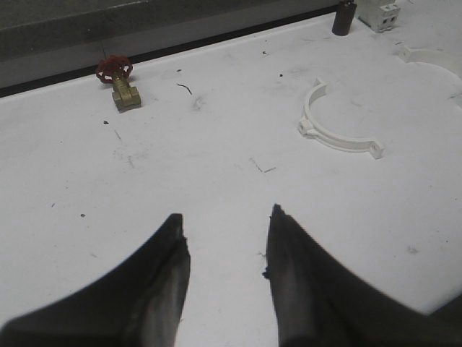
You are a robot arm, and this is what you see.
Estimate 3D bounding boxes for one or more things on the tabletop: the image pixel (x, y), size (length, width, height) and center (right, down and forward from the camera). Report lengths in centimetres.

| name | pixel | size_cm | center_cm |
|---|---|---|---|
| white curved plastic part | [308, 126] | [13.9, 7.5, 1.9] | [12.7, -6.3, 46.7] |

